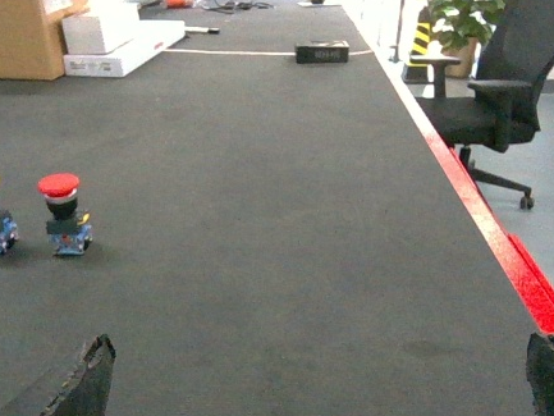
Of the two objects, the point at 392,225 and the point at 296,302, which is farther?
the point at 392,225

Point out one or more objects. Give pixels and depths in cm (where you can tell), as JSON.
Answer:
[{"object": "office chair", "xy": [513, 64]}, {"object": "red edge strip", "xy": [499, 251], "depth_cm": 55.6}]

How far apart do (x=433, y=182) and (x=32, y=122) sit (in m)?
0.683

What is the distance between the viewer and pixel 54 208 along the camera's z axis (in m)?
0.495

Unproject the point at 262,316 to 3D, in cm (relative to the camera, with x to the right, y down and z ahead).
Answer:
(-1.2, 9.5, 44.3)

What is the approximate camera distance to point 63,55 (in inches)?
46.02

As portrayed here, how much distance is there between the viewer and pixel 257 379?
0.376 m

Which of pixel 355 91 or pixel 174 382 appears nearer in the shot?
pixel 174 382

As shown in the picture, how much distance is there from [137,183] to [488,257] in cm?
44.4

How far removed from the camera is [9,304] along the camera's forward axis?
0.451 meters

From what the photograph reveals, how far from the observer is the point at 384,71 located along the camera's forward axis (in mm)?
1271

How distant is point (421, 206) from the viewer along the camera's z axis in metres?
0.650

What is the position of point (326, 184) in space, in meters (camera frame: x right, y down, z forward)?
(0.067, -0.030, 0.701)

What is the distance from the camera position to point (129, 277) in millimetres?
491

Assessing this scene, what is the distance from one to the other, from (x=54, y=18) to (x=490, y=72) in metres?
1.824

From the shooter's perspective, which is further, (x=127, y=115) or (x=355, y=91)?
(x=355, y=91)

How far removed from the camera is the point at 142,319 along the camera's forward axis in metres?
0.436

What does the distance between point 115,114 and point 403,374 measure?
75.2cm
